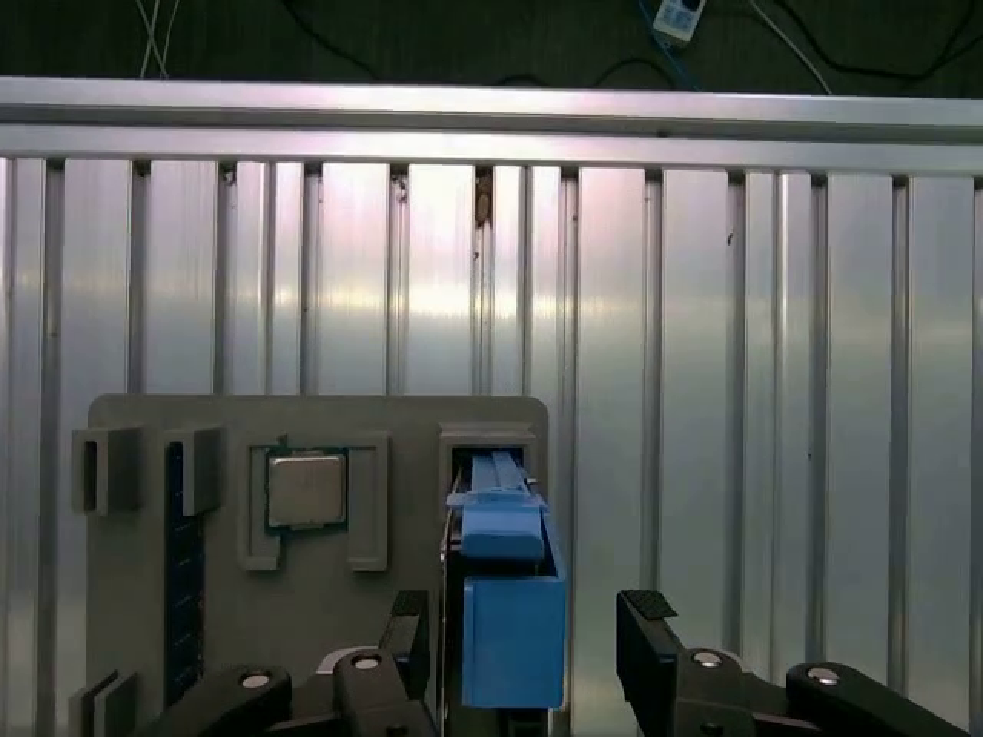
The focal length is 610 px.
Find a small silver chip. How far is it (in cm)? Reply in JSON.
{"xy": [304, 487], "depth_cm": 26.4}
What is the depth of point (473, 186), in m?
0.29
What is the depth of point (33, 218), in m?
0.28
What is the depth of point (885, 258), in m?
0.29
